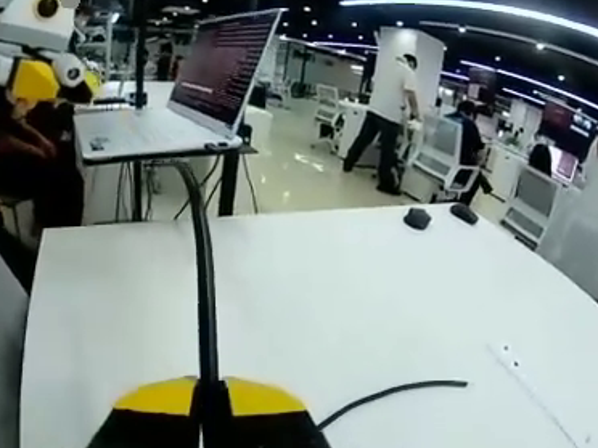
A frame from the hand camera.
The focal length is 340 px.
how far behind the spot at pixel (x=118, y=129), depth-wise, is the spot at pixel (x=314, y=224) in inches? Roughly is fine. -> Around 6 inches
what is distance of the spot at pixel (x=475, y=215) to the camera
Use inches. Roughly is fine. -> Around 38 inches
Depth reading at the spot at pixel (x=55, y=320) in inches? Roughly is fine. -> Around 12 inches
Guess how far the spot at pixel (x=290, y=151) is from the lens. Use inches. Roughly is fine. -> Around 176 inches
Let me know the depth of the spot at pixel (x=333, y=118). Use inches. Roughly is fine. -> Around 178 inches
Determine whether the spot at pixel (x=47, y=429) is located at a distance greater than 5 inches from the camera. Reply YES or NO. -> YES
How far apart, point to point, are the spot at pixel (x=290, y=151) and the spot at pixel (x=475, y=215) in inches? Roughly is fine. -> Around 145 inches
